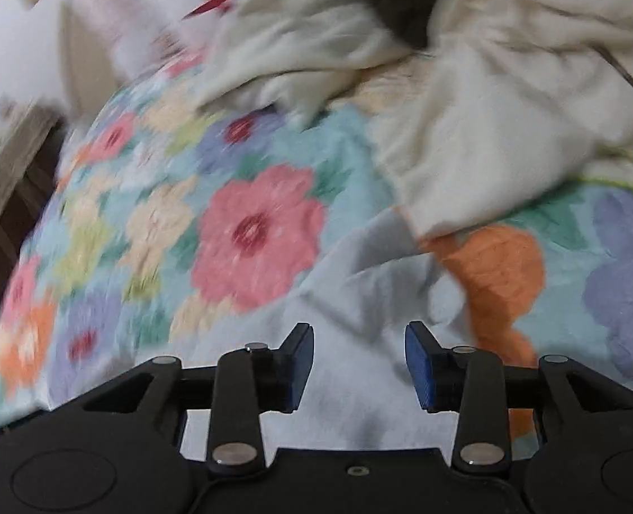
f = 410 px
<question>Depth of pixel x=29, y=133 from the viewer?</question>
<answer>1.197 m</answer>
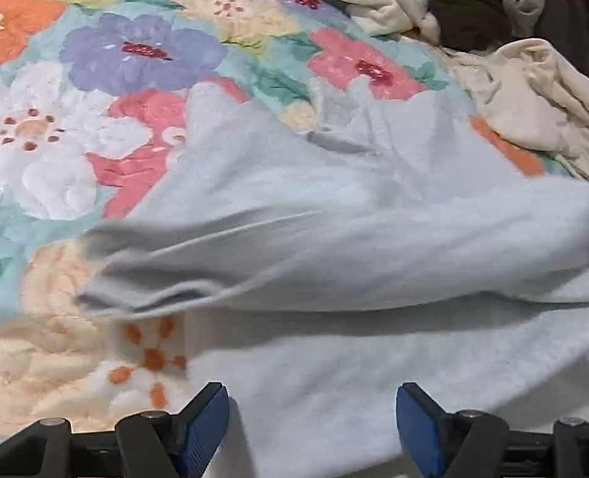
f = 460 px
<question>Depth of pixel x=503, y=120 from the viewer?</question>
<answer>0.527 m</answer>
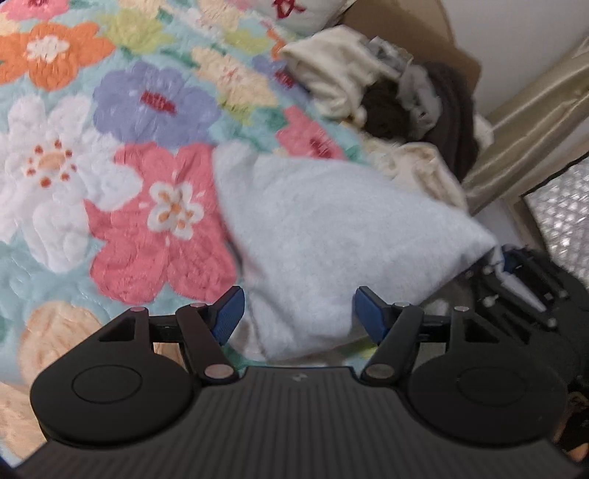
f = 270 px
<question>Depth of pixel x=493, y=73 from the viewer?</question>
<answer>0.868 m</answer>
